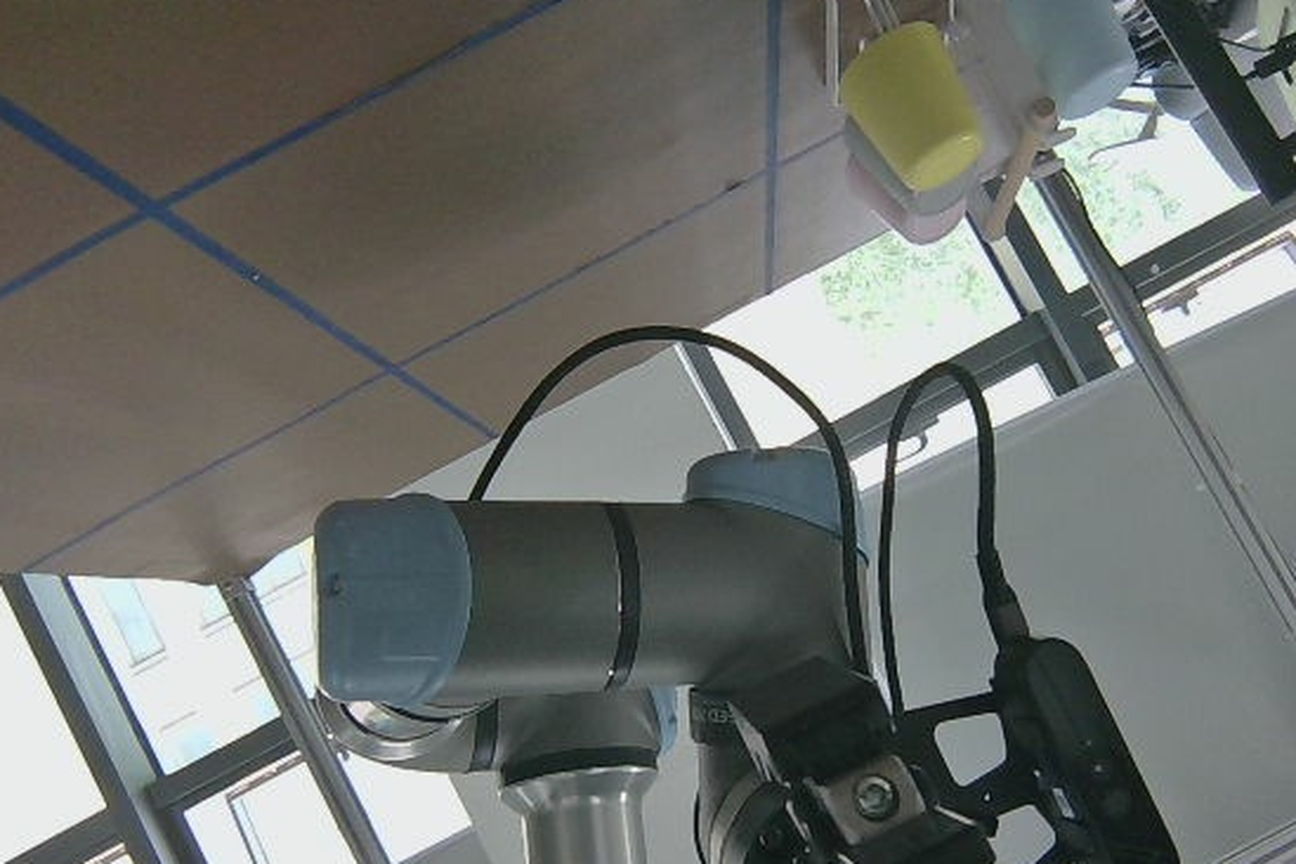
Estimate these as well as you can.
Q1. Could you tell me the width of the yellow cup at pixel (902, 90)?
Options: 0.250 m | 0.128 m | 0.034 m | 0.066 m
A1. 0.066 m

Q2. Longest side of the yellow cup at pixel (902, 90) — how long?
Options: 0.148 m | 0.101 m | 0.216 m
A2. 0.101 m

